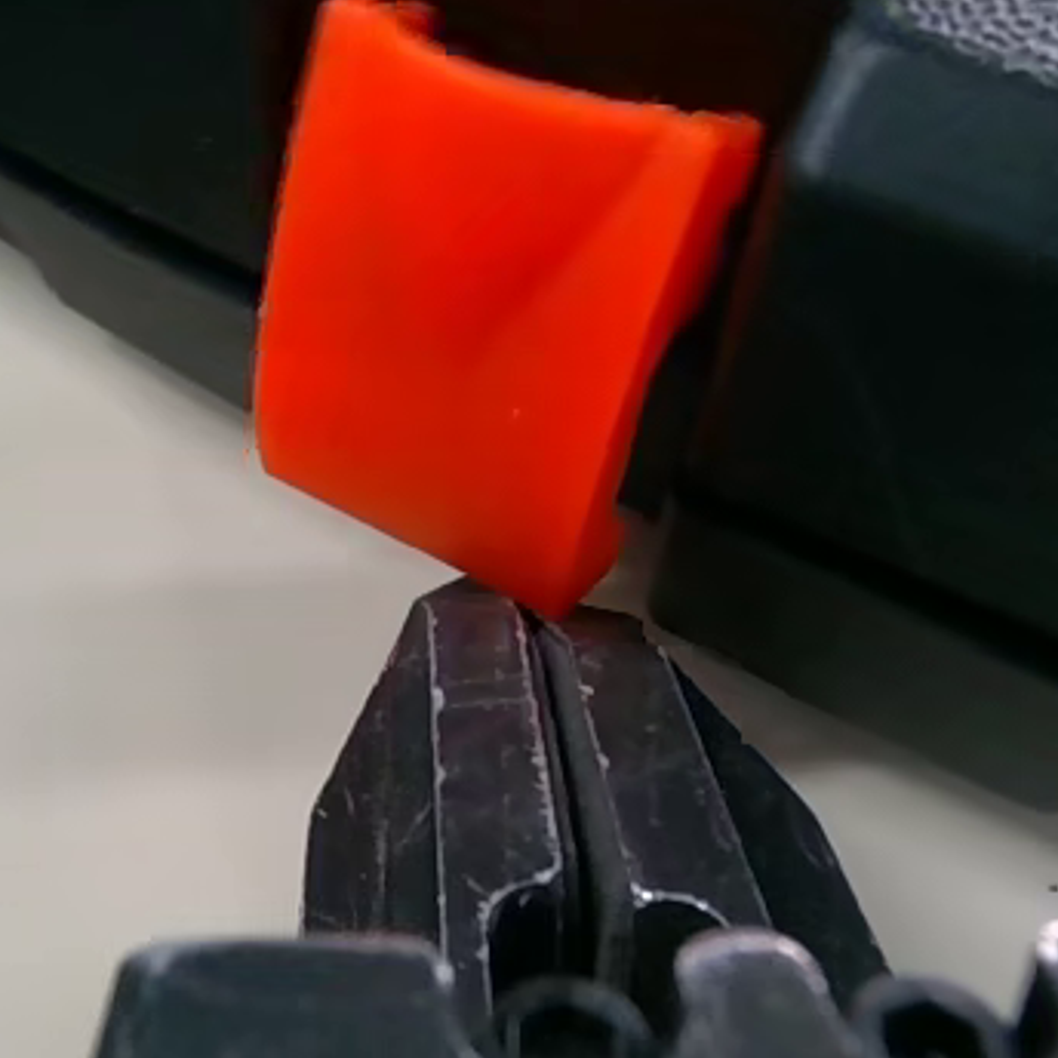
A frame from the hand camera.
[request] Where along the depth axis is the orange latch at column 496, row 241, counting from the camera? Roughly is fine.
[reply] 0.07 m
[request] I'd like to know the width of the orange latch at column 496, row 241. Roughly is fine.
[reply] 0.03 m
